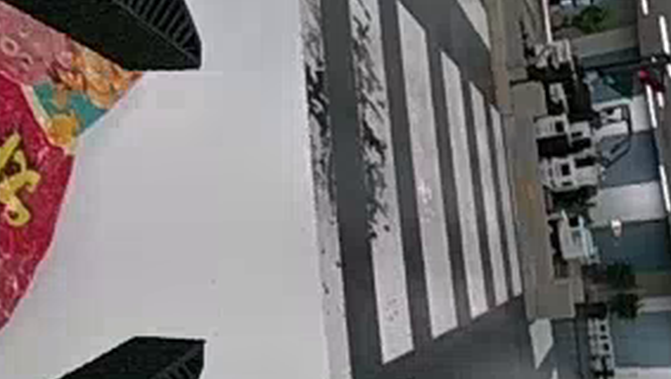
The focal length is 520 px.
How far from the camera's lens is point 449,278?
3.619 meters

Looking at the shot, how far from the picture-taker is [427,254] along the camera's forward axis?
3290mm

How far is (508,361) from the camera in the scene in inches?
191.77

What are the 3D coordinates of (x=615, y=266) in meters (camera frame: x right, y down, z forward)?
(7.663, 2.114, 13.284)

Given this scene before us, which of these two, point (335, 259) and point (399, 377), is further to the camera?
point (399, 377)

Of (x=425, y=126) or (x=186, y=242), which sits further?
(x=425, y=126)

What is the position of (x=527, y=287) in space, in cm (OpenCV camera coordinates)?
(242.0, 124.1, 623.1)

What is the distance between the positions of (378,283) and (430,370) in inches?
32.84

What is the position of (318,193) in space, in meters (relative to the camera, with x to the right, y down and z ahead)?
(-0.064, 0.016, 2.228)

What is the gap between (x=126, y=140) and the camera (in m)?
0.460

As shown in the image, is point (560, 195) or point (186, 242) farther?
point (560, 195)

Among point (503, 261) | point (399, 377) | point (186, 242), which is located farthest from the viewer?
point (503, 261)

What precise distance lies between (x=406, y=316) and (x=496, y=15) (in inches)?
197.51

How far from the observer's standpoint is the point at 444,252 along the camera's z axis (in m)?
3.598

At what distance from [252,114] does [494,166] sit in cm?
527.5

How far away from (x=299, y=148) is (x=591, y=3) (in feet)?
51.138

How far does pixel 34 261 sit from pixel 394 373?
248.2cm

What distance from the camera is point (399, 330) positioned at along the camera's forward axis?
2.724 metres

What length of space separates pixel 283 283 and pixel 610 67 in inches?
251.90

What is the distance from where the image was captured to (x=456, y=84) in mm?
4630

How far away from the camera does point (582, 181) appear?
8.965m

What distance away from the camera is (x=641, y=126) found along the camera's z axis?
1326.2 cm

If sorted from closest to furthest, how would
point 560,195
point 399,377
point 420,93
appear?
1. point 399,377
2. point 420,93
3. point 560,195
